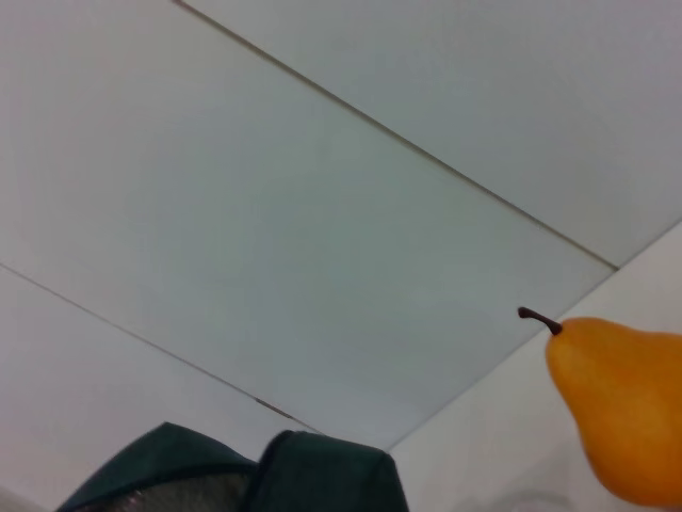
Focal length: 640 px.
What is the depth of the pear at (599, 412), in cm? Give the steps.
Physical span ≈ 6.8 cm
Edge pixels: (599, 319), (599, 480)
Span in the image = 480 − 319 = 161 px
Distance = focal length × physical span / span in the image = 640 × 6.8 / 161 = 27.0 cm
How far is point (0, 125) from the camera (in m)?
0.521
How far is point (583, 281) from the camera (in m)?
0.479
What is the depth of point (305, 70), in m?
0.418
